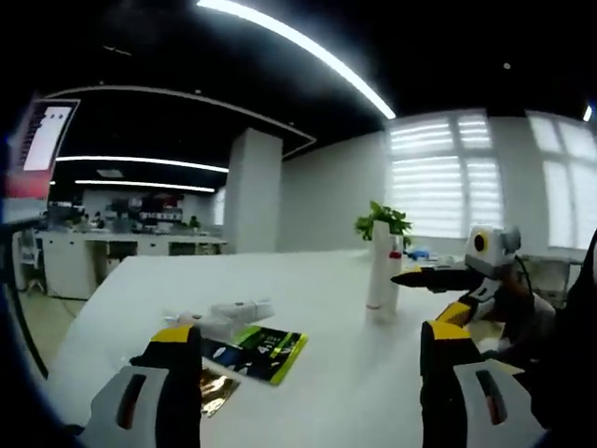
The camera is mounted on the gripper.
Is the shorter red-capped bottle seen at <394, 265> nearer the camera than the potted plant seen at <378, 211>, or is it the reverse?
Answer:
the shorter red-capped bottle
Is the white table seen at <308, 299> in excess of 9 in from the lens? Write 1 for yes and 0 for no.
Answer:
1
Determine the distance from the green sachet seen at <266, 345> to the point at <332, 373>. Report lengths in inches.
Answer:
3.9 in
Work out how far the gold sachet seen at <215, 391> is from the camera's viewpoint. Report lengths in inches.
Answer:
5.4 in
